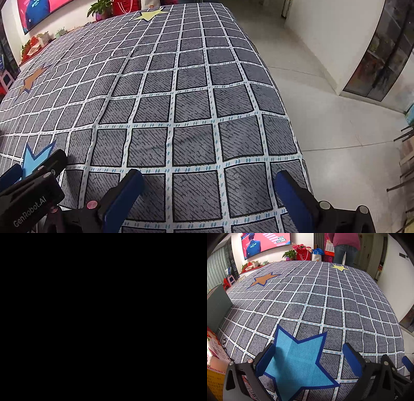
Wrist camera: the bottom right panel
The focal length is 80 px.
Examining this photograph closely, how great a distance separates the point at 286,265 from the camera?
358 millimetres

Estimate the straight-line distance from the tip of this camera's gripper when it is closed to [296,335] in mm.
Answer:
23

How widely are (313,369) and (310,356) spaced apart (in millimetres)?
21

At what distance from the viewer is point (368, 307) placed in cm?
16.4

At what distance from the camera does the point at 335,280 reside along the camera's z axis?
235 millimetres

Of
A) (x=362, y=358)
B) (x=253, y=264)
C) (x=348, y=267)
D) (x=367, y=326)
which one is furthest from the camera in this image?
(x=253, y=264)

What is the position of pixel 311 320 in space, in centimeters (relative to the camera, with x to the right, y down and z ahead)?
(0.6, -0.2, 14.2)

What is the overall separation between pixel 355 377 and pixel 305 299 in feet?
0.594

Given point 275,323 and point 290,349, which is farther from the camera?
point 275,323

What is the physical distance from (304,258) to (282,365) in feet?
5.792

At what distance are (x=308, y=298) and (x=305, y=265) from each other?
11.07 inches

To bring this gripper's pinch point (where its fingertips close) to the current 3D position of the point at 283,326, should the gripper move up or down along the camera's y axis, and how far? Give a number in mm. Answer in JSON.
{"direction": "up", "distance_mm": 25}

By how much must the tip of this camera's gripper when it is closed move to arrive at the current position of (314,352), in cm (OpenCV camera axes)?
(0.9, 1.1, -2.1)

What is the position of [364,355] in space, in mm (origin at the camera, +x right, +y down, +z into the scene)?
(94, 57, 99)

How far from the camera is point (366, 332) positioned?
0.406 feet

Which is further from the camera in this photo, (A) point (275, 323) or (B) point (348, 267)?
(B) point (348, 267)

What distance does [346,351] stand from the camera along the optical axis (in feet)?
0.305

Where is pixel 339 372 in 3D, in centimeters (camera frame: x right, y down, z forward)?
(4.4, 7.2, 9.0)

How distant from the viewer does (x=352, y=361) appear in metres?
0.075

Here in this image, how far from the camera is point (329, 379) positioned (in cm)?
8.5

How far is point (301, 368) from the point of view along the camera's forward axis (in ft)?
0.315

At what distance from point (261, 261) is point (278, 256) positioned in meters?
0.702

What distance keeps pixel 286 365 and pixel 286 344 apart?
33mm

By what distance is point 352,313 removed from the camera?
0.151 meters

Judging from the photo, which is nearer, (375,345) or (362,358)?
(362,358)

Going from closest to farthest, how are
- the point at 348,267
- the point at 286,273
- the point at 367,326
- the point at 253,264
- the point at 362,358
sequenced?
1. the point at 362,358
2. the point at 367,326
3. the point at 286,273
4. the point at 348,267
5. the point at 253,264

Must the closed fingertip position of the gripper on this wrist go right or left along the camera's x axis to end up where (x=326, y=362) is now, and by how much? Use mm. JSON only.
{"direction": "right", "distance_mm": 25}
